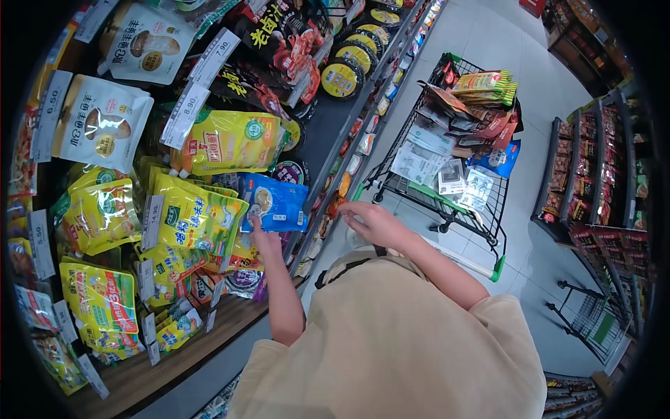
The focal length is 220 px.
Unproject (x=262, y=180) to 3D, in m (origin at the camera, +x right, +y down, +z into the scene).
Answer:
(-0.223, -0.105, 0.613)

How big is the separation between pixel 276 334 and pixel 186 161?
444 mm

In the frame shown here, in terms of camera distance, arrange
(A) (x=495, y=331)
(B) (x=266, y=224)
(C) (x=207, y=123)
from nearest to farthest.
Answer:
(A) (x=495, y=331), (C) (x=207, y=123), (B) (x=266, y=224)

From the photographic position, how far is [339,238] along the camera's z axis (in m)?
1.599

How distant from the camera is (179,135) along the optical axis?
23.9 cm

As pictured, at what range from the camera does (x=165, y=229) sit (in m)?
0.320

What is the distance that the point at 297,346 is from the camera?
31.5cm

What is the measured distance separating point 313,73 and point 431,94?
1.500ft

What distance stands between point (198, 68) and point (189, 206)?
9.95 inches

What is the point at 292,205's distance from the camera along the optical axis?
65.2cm

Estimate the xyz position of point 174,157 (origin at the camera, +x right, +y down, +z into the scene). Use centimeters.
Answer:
(-32.7, -11.6, 32.9)

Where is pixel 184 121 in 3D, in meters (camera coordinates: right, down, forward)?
(-0.224, -0.138, 0.235)

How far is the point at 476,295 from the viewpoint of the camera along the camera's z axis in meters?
0.339

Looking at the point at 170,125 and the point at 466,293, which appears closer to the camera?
the point at 170,125

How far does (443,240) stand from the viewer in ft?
4.687

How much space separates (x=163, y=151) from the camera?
1.192ft

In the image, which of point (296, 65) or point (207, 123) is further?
point (296, 65)

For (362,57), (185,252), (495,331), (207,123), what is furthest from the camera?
(362,57)

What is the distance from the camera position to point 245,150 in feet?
1.340

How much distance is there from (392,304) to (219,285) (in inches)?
20.40

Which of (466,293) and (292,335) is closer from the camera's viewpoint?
(466,293)

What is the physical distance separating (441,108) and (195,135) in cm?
83.7

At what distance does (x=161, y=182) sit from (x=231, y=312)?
740mm
